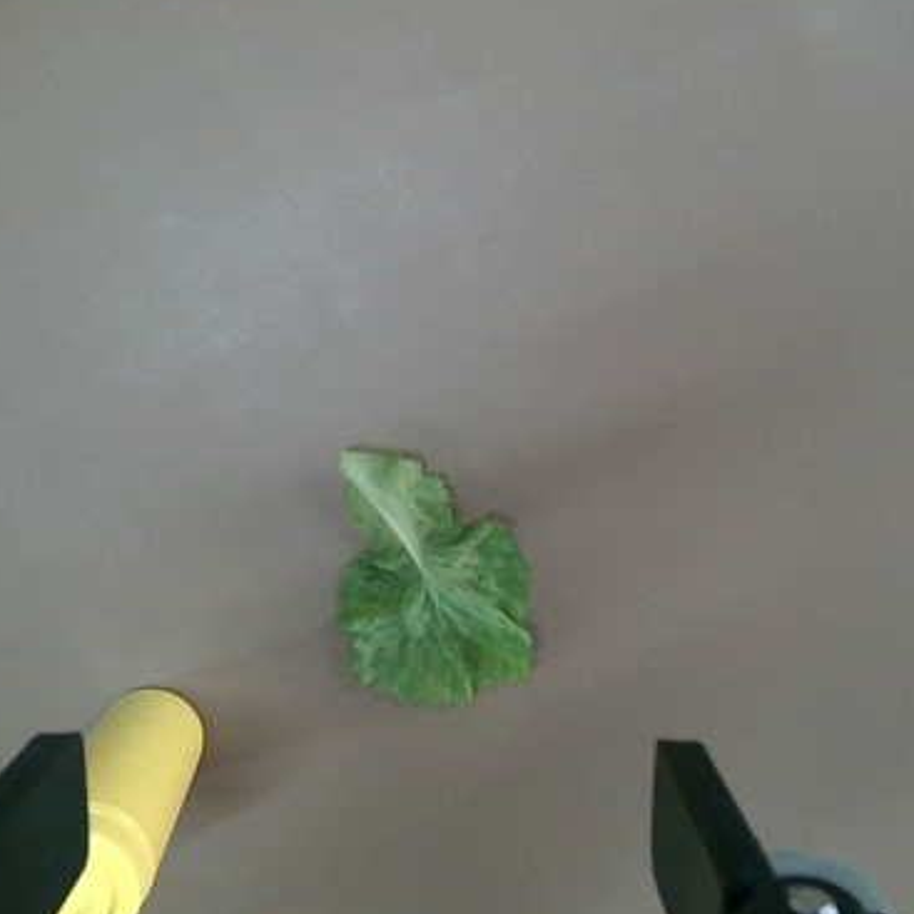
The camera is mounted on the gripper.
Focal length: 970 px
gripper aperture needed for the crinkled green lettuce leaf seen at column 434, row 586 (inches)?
Maybe 4.4 inches.
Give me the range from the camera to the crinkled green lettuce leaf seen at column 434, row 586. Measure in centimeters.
That's 56.4 centimeters.
